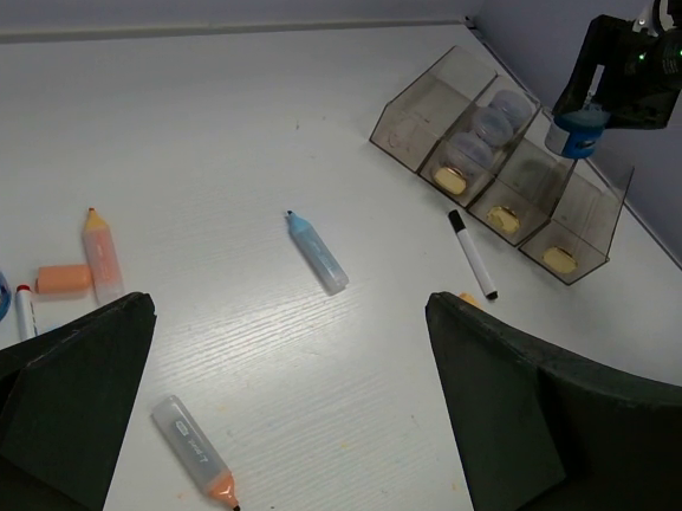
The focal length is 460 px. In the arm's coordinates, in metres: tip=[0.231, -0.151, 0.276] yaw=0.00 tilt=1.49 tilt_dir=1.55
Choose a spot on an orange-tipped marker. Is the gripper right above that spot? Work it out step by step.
Orange-tipped marker: pixel (207, 469)
Going straight down, the gripper lands at: (214, 454)
Offset right in the picture ≈ -0.004 m
Offset up in the picture ≈ -0.011 m
Picture right, in the arm's axes = (cos(yaw), sin(yaw)) = (cos(0.00), sin(0.00)) = (1.000, 0.000)
Picture up, in the arm's axes = (-sin(yaw), cos(yaw)) = (0.000, 1.000)
Move = offset right * picture right + offset up * picture up = -0.004 * (1.000, 0.000) + (-0.011) * (0.000, 1.000) = (-0.004, -0.011) m
Goal = tip + move = (0.231, -0.151) + (-0.004, -0.011) = (0.227, -0.162) m
Distance to move = sqrt((-0.004)^2 + (-0.011)^2) = 0.012 m
Lined up (within 0.02 m)? 0.012 < 0.02, so yes
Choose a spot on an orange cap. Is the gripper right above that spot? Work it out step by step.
Orange cap: pixel (56, 278)
Going straight down, the gripper lands at: (214, 454)
Offset right in the picture ≈ -0.147 m
Offset up in the picture ≈ 0.128 m
Picture right, in the arm's axes = (cos(yaw), sin(yaw)) = (cos(0.00), sin(0.00)) = (1.000, 0.000)
Picture up, in the arm's axes = (-sin(yaw), cos(yaw)) = (0.000, 1.000)
Move = offset right * picture right + offset up * picture up = -0.147 * (1.000, 0.000) + 0.128 * (0.000, 1.000) = (-0.147, 0.128) m
Goal = tip + move = (0.231, -0.151) + (-0.147, 0.128) = (0.084, -0.023) m
Distance to move = sqrt((-0.147)^2 + 0.128^2) = 0.195 m
Lined up (within 0.02 m)? 0.195 >= 0.02, so no
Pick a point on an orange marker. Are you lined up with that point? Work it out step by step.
Orange marker: pixel (97, 237)
Going straight down, the gripper lands at: (214, 454)
Offset right in the picture ≈ -0.126 m
Offset up in the picture ≈ 0.177 m
Picture right, in the arm's axes = (cos(yaw), sin(yaw)) = (cos(0.00), sin(0.00)) = (1.000, 0.000)
Picture up, in the arm's axes = (-sin(yaw), cos(yaw)) = (0.000, 1.000)
Move = offset right * picture right + offset up * picture up = -0.126 * (1.000, 0.000) + 0.177 * (0.000, 1.000) = (-0.126, 0.177) m
Goal = tip + move = (0.231, -0.151) + (-0.126, 0.177) = (0.105, 0.026) m
Distance to move = sqrt((-0.126)^2 + 0.177^2) = 0.217 m
Lined up (within 0.02 m)? 0.217 >= 0.02, so no
